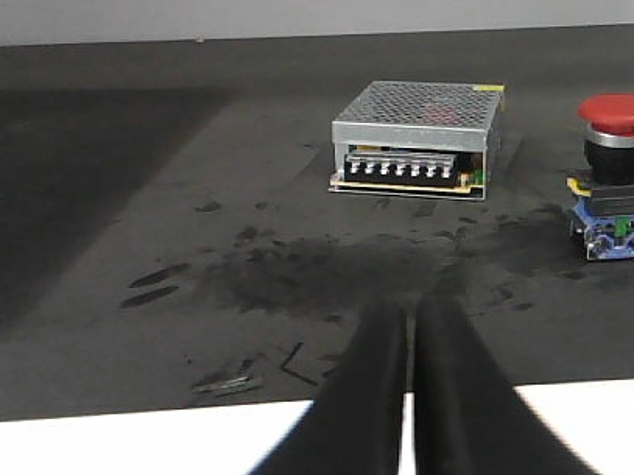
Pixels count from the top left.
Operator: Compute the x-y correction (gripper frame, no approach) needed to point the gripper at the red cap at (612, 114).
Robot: 9.8 cm to the right, then 4.2 cm down
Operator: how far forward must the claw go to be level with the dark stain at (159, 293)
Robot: ~21.5 cm
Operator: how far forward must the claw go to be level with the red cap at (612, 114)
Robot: ~24.1 cm
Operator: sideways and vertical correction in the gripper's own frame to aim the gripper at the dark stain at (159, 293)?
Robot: 11.5 cm to the left, then 12.1 cm down
